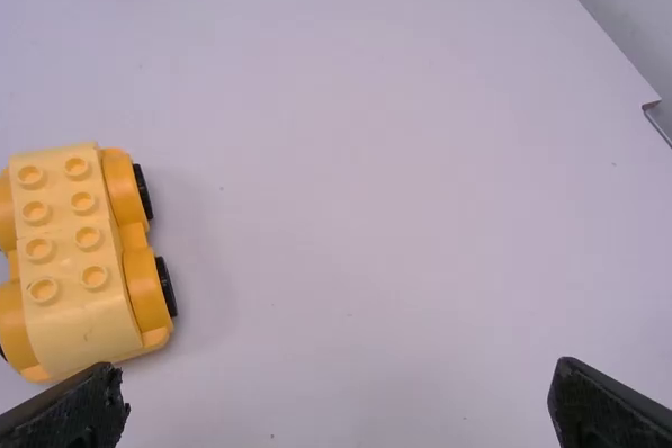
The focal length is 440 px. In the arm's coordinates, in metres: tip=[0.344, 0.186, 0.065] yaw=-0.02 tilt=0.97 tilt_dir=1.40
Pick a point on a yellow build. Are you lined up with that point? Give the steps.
Yellow build: pixel (86, 299)
Where the gripper would land if it went straight down: (284, 424)
Error right in the picture: about -0.075 m
Error up in the picture: about 0.035 m
Picture right, in the arm's axes = (cos(yaw), sin(yaw)) = (cos(-0.02), sin(-0.02)) = (1.000, -0.020)
Picture up, in the arm's axes = (-sin(yaw), cos(yaw)) = (0.020, 1.000)
Move = error right * picture right + error up * picture up = -0.075 * (1.000, -0.020) + 0.035 * (0.020, 1.000) = (-0.074, 0.037) m
New position = tip + move = (0.344, 0.186) + (-0.074, 0.037) = (0.270, 0.223) m
Distance to move = sqrt((-0.074)^2 + 0.037^2) = 0.083 m
Lined up (within 0.02 m)? 0.083 >= 0.02, so no
